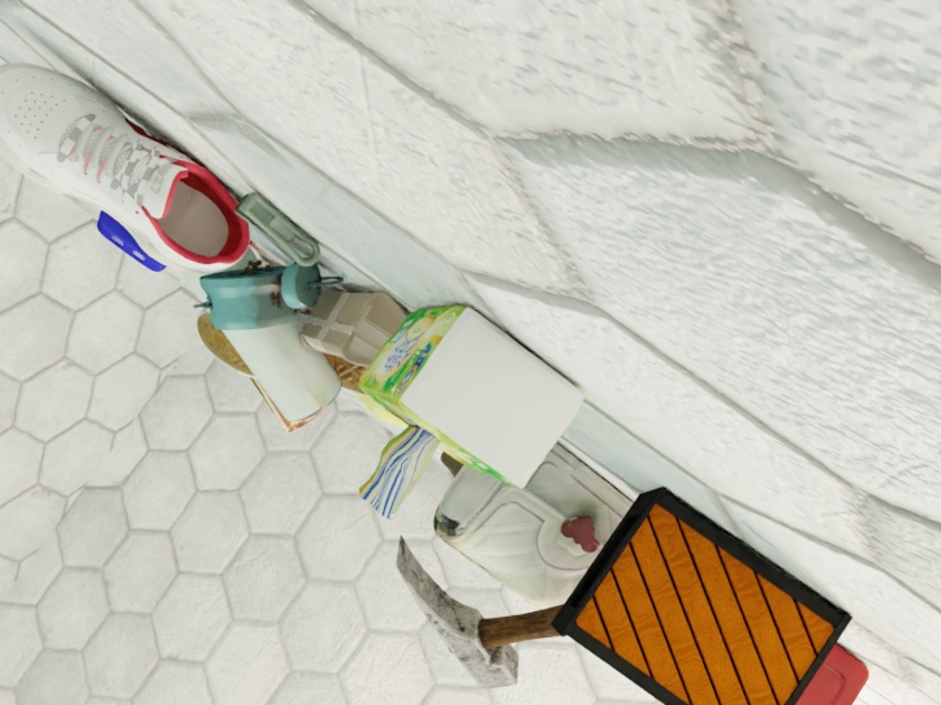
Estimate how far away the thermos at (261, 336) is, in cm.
110.4
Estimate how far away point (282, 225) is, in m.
0.91
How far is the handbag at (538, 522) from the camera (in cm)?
115.8
